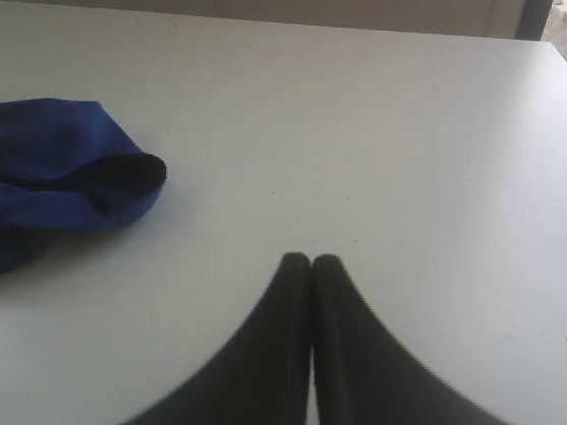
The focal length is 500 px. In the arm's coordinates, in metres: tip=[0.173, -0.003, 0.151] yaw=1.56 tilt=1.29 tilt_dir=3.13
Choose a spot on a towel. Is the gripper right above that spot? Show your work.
Towel: pixel (55, 166)
Where the gripper would land: below the image
Offset right in the image ~ -0.191 m
Offset up in the image ~ 0.233 m
Image right, in the arm's axes = (cos(yaw), sin(yaw)) = (cos(1.56), sin(1.56)) = (0.011, 1.000)
Image up, in the arm's axes = (-sin(yaw), cos(yaw)) = (-1.000, 0.011)
Move = offset right * image right + offset up * image up = -0.191 * (0.011, 1.000) + 0.233 * (-1.000, 0.011) = (-0.235, -0.188) m
Target = tip + move = (0.173, -0.003) + (-0.235, -0.188) = (-0.062, -0.191) m
Distance to move = sqrt((-0.235)**2 + (-0.188)**2) = 0.301 m
Lined up (within 0.02 m)? 0.301 >= 0.02, so no
